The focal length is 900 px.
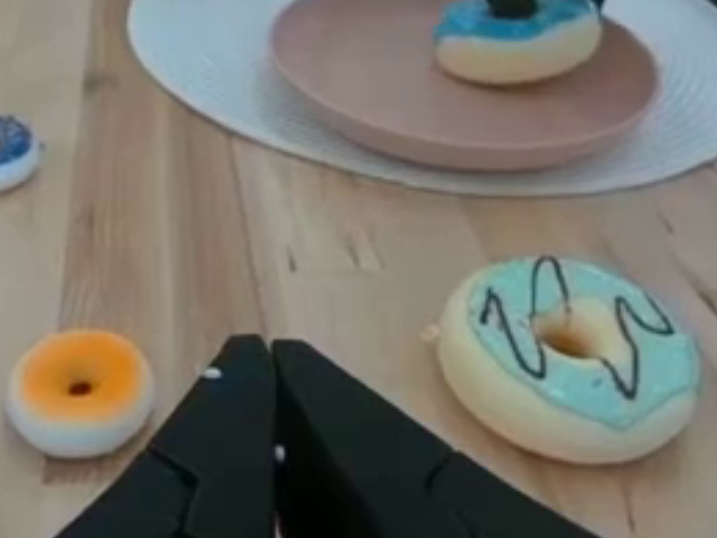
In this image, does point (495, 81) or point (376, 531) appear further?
point (495, 81)

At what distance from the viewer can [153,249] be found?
36.8 centimetres

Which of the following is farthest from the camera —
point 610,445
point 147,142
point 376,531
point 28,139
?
point 147,142

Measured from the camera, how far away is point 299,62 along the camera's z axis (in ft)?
1.574

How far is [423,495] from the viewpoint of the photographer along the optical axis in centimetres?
7.1

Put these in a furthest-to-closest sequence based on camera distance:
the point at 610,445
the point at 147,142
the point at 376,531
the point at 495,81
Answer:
the point at 495,81 → the point at 147,142 → the point at 610,445 → the point at 376,531

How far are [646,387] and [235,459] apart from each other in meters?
0.250

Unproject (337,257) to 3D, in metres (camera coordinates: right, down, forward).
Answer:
(-0.010, -0.005, 0.377)

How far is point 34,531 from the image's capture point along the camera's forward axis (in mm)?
262

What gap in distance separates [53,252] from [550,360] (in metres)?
0.196

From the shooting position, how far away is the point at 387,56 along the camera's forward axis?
50.1cm

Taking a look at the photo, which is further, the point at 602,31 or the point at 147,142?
the point at 602,31

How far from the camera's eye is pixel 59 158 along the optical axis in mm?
410

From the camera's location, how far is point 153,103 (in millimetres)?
458

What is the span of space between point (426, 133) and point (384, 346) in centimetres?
11.0

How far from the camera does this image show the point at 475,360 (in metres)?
0.308

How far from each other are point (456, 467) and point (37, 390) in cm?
23.5

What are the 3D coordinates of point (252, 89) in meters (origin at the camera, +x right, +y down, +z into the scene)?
(-0.057, -0.095, 0.473)

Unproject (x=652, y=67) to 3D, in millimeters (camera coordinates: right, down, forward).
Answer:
(139, -99, 467)

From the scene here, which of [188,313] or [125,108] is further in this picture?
[125,108]

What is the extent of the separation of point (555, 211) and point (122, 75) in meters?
0.235

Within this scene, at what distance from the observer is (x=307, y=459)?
0.085 metres

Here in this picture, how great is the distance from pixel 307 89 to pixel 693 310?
0.620ft
